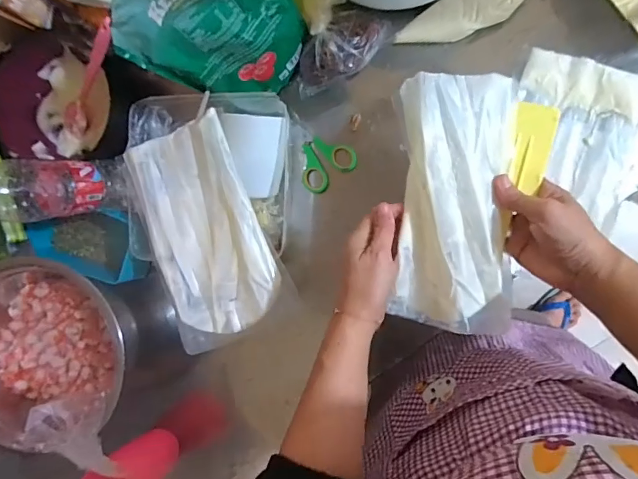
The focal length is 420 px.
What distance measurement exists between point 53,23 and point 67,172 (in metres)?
0.189

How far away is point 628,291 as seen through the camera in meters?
0.311

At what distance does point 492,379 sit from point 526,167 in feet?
0.675

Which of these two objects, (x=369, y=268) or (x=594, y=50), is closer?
(x=369, y=268)

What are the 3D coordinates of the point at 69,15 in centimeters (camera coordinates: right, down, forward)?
(-29.8, -26.8, 52.2)

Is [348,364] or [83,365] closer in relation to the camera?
[348,364]

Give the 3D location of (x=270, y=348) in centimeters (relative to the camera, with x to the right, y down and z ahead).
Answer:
(-7.8, 18.0, 70.2)

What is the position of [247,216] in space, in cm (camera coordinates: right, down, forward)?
(-7.8, -2.6, 47.6)

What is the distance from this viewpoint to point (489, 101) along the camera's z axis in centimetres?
37.8

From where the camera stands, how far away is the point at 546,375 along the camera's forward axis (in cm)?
37.0

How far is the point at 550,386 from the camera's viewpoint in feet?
1.156

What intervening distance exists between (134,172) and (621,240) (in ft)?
4.154

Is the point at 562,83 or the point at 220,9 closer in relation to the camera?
the point at 220,9

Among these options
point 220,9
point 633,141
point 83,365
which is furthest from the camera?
point 83,365

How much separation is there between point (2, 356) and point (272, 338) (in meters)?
0.360

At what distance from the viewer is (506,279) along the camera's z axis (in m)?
0.400

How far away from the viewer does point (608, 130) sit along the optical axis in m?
0.465

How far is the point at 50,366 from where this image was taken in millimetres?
571

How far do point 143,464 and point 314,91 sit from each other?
0.526 m

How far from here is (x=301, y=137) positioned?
1.793ft

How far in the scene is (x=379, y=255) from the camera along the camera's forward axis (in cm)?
37.6

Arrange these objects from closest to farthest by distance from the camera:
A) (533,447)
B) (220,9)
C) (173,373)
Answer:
(533,447), (220,9), (173,373)

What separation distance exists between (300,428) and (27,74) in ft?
1.831
